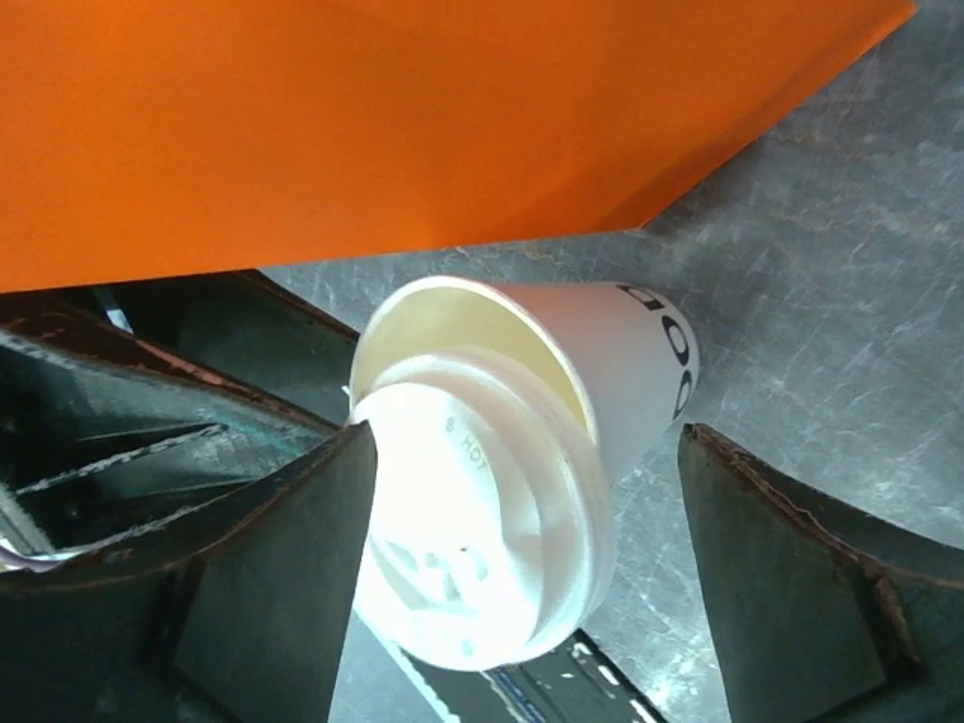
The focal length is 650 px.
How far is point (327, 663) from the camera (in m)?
0.114
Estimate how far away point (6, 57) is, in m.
0.069
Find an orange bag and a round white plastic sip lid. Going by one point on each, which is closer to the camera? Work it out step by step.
Orange bag: at (143, 136), depth ≈ 8.6 cm
Round white plastic sip lid: at (490, 550), depth ≈ 15.3 cm
Compare the depths: 8.6 < 15.3
Closer to the camera: orange bag
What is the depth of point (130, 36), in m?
0.074
